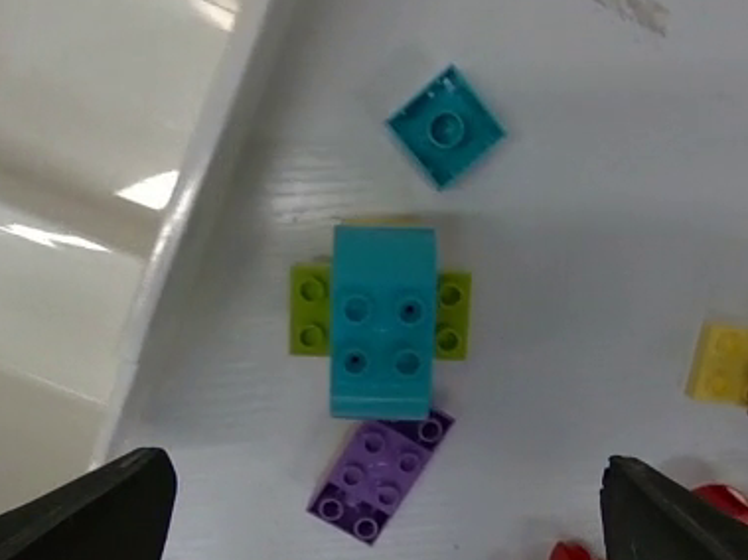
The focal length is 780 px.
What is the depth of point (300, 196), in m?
0.30
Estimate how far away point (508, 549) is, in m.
0.34
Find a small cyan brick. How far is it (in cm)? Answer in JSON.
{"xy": [445, 125], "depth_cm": 28.0}
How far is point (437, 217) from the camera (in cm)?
30.3
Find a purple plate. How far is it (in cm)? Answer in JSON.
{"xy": [379, 478], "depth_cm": 30.8}
